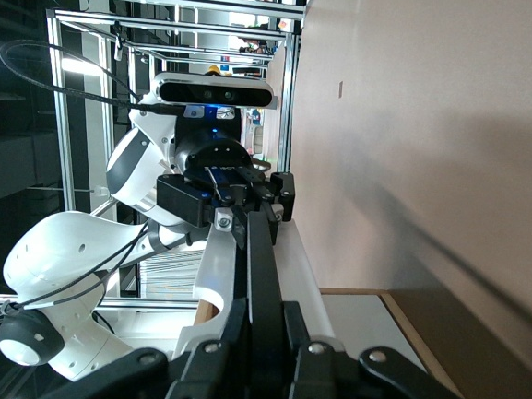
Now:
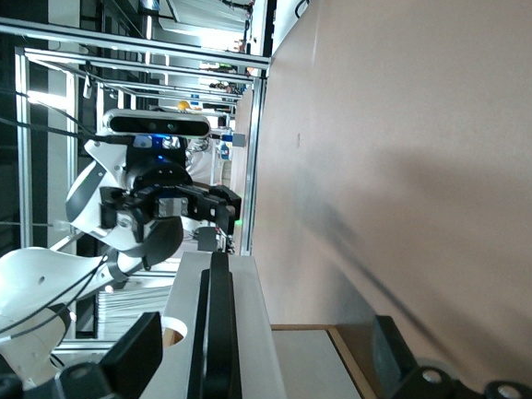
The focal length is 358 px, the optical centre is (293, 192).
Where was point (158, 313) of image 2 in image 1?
moved
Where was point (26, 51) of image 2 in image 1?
[57, 13]
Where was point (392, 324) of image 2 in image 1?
on the gripper
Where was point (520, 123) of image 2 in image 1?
out of view
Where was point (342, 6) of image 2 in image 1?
out of view
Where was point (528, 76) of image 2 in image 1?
out of view
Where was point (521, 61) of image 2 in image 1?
out of view
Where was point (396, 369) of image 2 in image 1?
on the gripper
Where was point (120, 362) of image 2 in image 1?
on the gripper
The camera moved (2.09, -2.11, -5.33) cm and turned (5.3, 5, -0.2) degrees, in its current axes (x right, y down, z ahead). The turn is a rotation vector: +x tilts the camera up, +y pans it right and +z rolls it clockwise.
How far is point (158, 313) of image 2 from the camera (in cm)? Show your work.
In image 1: it moved, so can't triangulate
Estimated depth ≈ 14.5 cm
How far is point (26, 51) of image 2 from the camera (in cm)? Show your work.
In image 1: (57, 13)
Lens distortion: small
With the camera's turn undone = (57, 13) rotated by (-5.3, -5, 0.2) degrees = (21, 42)
Disparity in y = 42 - 51 = -9 px, too small to triangulate
Estimated depth ≈ 176.1 cm
